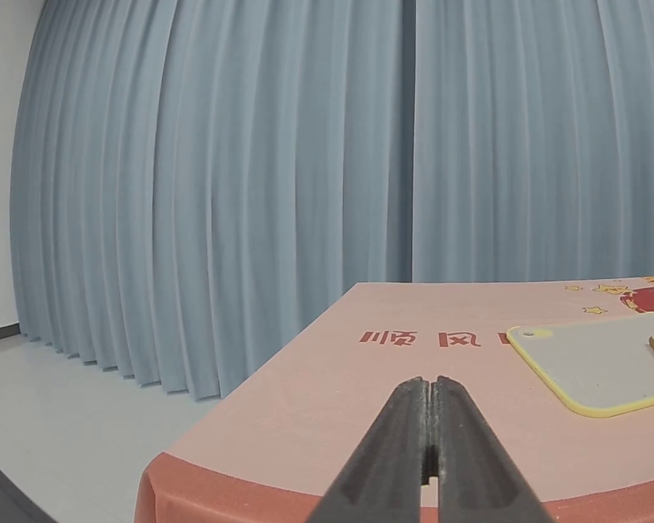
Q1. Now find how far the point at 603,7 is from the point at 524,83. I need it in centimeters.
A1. 55.7 centimeters

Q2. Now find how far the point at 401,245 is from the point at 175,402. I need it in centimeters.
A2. 134.5 centimeters

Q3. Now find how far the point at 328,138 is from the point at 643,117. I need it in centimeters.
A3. 129.2 centimeters

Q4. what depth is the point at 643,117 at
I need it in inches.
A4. 30.2 inches

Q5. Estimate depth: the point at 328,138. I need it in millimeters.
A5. 1211 millimeters

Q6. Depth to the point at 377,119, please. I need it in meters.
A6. 1.116 meters

